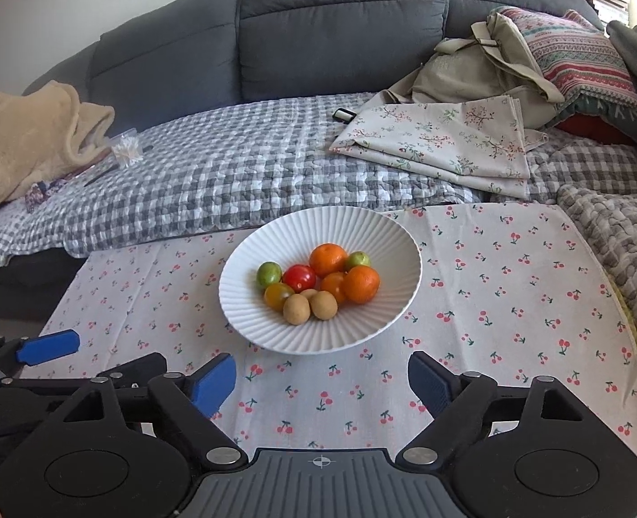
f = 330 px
If I'm looking through this camera, how far away is pixel <419, 204>? (Unit: millimeters) Number only.
438

Between pixel <388, 280> and pixel <468, 168>, which is at greater depth?
pixel <468, 168>

Find which of pixel <215, 165> and pixel <562, 300> lies farther from the camera.
pixel <215, 165>

